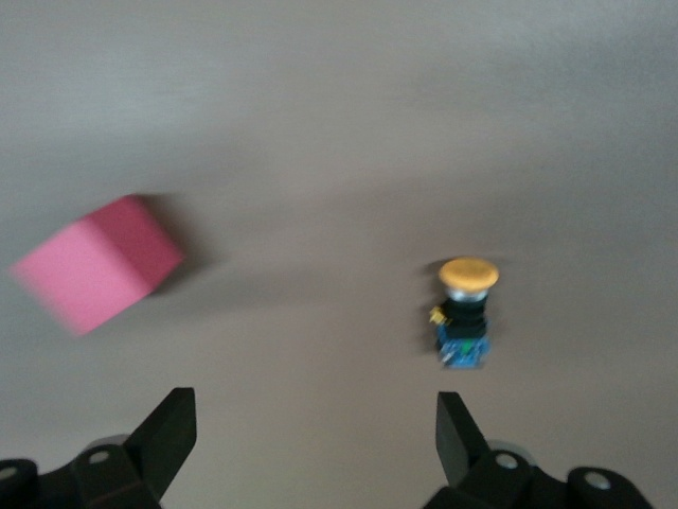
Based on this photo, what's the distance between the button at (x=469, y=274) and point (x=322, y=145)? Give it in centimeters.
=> Looks like 13.4 cm.
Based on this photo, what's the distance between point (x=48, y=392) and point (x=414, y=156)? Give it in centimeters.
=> Looks like 37.4 cm.
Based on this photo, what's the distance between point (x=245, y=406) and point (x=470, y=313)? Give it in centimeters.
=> Looks like 21.4 cm.
